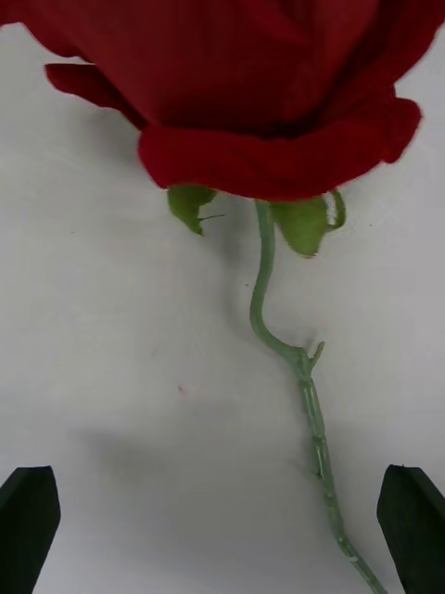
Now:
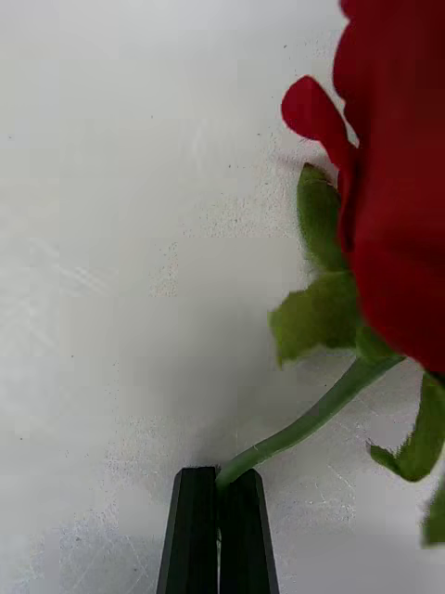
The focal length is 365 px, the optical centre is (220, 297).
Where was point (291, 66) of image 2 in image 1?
out of view
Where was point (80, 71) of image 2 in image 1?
out of view
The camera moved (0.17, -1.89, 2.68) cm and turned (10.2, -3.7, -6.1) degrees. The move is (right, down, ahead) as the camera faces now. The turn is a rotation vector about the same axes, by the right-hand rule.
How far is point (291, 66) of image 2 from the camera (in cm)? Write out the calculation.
In image 1: out of view, so can't triangulate
Depth ~ 8.4 cm
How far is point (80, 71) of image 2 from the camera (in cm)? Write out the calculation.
In image 1: out of view, so can't triangulate
Depth ~ 8.4 cm
